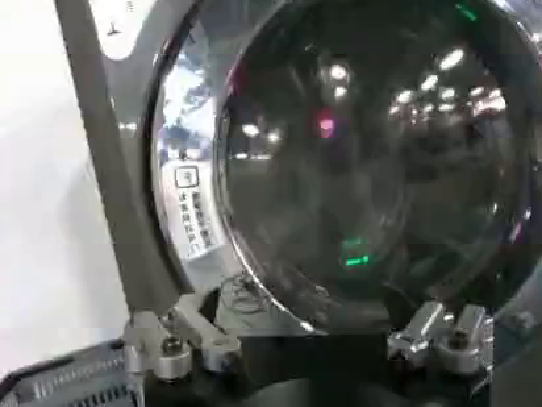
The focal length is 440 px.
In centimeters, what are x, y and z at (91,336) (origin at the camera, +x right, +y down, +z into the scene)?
(-53.3, 39.4, 131.0)

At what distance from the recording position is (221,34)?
1.523 feet

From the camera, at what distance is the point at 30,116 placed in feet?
4.201

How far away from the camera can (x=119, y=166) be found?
495mm

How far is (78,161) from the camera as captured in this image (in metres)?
1.297

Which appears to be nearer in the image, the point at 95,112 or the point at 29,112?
the point at 95,112

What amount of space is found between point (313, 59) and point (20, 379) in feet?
3.960

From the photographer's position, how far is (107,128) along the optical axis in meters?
0.491

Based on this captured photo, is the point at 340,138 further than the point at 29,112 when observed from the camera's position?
No

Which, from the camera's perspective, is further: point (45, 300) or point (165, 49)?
point (45, 300)

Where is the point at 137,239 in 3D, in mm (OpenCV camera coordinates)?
(-153, 40, 502)

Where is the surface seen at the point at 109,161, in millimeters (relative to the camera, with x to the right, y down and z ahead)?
(-183, -48, 498)

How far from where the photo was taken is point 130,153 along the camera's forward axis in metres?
0.490

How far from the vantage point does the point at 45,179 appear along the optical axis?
128.8 centimetres

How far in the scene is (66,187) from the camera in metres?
1.295

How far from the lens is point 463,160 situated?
0.512 metres

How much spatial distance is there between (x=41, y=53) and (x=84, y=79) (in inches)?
38.00

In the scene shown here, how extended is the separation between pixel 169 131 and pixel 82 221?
0.950 meters

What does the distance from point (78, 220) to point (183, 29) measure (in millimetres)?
984

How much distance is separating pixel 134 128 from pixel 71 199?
0.923 metres

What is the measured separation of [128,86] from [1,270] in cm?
106.4
